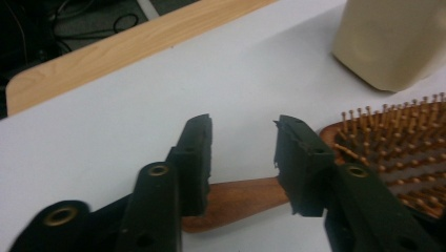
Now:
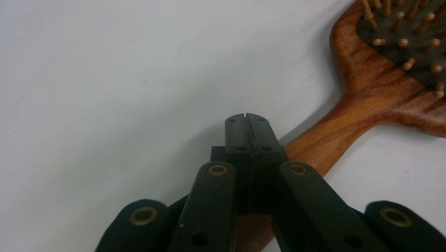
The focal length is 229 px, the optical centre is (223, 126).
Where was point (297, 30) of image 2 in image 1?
hidden
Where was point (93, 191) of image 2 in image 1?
out of view
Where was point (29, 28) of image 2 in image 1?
[99, 120]
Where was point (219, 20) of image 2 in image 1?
[241, 134]
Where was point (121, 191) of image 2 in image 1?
out of view
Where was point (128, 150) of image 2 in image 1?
hidden
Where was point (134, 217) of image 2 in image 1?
on the gripper
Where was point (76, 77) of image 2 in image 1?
[128, 162]
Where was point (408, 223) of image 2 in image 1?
on the gripper
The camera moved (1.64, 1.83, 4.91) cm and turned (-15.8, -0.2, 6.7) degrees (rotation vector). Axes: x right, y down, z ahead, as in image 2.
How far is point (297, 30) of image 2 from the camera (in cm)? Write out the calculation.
In image 1: hidden, so can't triangulate
Estimated depth ≈ 13.5 cm
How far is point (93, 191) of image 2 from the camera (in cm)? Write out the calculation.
In image 1: out of view, so can't triangulate
Estimated depth ≈ 12.7 cm
